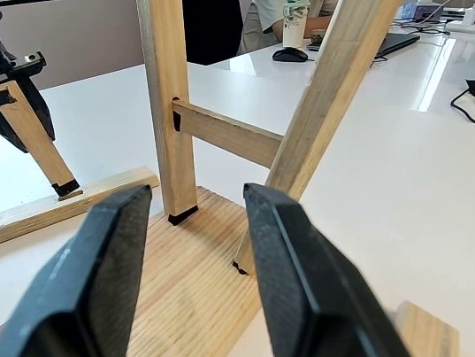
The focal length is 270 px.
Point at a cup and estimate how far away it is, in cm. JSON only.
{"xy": [295, 10], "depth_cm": 86.8}
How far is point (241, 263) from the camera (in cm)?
21.8
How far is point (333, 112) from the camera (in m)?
0.140
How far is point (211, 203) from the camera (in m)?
0.296
